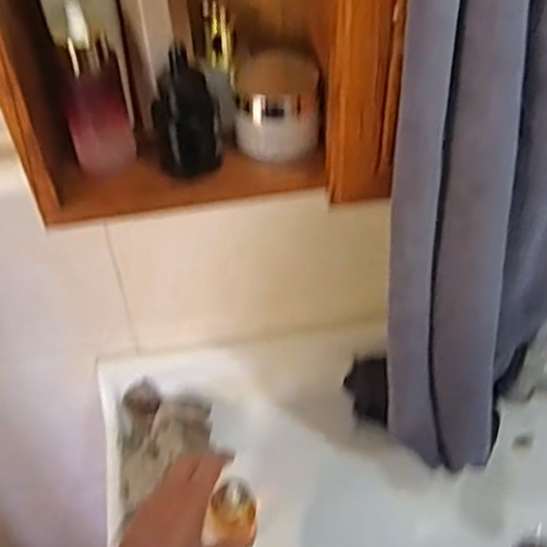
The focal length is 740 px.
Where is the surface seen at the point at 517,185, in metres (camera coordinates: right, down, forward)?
(0.153, -0.055, 0.476)

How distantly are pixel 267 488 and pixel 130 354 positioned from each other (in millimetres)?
211

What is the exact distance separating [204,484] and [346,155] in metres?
0.328

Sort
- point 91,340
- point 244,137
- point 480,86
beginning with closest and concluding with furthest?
point 480,86 < point 244,137 < point 91,340

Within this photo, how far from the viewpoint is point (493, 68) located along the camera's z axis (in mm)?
400

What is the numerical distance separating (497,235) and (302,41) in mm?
200

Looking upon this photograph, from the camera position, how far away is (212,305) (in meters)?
0.808

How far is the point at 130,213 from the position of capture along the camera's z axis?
0.503 meters

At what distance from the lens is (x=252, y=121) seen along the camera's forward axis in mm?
506

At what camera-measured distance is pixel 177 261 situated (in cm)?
77.6

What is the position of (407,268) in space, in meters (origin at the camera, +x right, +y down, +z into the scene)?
(0.093, -0.003, 0.521)

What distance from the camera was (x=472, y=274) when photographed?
20.97 inches

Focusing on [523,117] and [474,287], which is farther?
[474,287]

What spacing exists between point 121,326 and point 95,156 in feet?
0.981

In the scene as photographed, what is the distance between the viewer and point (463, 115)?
42.6cm

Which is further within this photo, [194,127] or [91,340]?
[91,340]

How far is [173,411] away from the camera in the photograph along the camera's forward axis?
799 mm

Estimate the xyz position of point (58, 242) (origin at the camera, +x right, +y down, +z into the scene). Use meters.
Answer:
(-0.201, -0.029, 0.676)

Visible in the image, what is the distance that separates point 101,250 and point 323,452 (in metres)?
0.338

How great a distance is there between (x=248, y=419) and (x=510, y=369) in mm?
283

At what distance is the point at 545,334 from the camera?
75.8 centimetres

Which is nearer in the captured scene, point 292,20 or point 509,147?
point 509,147

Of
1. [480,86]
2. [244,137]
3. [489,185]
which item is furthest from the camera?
[244,137]
